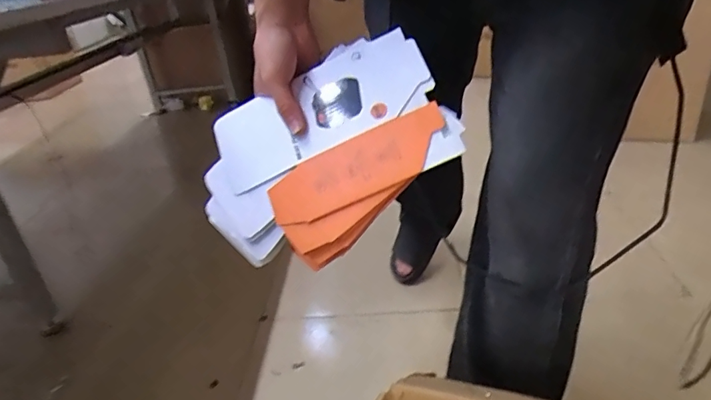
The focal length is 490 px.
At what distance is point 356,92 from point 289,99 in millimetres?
66

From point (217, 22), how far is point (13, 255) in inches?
58.87

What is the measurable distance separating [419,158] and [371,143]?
48 mm

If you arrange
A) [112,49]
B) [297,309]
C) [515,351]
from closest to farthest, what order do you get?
[515,351] < [297,309] < [112,49]

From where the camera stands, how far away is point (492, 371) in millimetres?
666

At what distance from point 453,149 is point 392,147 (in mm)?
56

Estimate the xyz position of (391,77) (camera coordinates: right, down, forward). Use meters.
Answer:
(0.035, -0.121, 0.478)

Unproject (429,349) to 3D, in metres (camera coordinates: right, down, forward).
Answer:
(0.156, 0.315, 1.032)

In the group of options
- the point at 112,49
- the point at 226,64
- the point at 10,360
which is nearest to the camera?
the point at 10,360

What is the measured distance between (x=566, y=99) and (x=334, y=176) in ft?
0.769

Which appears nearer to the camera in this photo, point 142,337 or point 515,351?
point 515,351

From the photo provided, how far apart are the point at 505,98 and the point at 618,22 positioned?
4.99 inches

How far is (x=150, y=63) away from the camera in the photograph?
2.279 meters

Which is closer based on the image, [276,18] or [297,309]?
[276,18]

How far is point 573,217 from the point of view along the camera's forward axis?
51.0 cm

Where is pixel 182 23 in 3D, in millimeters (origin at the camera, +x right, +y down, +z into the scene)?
(-739, -753, 2080)

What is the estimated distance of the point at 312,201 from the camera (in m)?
0.467

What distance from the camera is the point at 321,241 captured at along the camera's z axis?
0.455 meters

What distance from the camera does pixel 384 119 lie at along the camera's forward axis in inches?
18.36

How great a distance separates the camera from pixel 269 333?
3.816 ft

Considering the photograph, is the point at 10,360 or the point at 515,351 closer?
the point at 515,351

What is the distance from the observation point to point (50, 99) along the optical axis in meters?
2.098

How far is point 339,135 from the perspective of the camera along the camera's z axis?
47.2 centimetres
